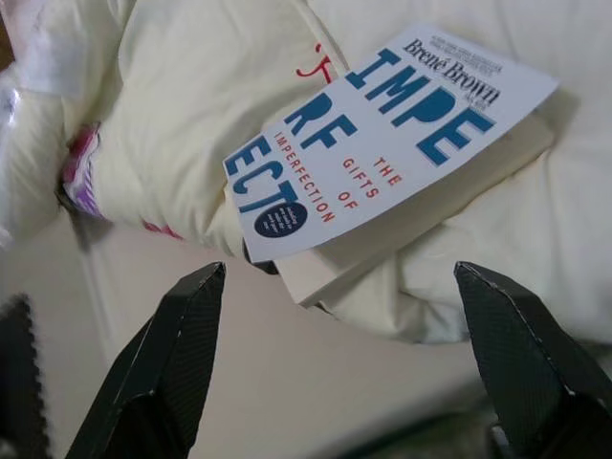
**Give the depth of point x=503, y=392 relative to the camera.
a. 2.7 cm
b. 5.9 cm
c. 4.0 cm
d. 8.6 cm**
d. 8.6 cm

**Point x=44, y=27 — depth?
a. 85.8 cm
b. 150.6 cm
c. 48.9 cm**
c. 48.9 cm

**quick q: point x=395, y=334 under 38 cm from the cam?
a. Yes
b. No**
a. Yes

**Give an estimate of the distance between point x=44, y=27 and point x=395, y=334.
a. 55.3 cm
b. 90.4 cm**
a. 55.3 cm

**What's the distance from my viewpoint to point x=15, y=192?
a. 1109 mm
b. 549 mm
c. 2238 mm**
b. 549 mm

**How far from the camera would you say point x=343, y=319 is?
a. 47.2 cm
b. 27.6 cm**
b. 27.6 cm

